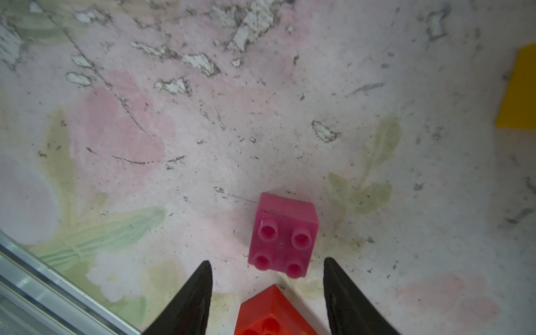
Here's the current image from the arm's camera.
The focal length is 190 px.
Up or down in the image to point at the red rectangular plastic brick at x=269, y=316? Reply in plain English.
Shift down, then it points at the red rectangular plastic brick at x=269, y=316.
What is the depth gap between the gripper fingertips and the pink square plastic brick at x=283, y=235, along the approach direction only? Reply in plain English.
Roughly 0.6 cm ahead of the tips.
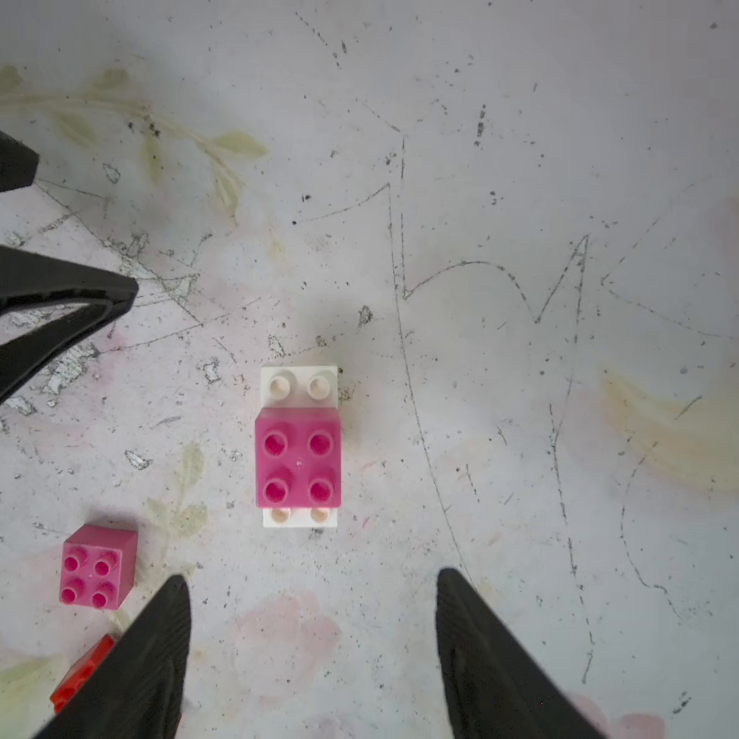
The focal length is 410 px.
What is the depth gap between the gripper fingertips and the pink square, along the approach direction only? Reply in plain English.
Roughly 5.6 cm ahead of the tips.
